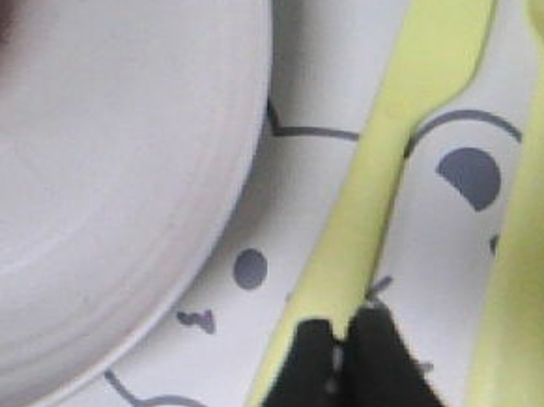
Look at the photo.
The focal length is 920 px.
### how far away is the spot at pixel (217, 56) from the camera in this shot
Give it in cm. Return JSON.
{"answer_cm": 25.3}

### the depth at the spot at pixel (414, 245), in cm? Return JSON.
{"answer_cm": 23.7}

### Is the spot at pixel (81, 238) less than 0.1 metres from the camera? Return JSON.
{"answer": false}

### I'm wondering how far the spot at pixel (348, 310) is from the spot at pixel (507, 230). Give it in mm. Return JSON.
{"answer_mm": 45}

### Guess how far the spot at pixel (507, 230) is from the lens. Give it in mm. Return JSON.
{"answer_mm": 226}

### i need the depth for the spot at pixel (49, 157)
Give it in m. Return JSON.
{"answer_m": 0.263}

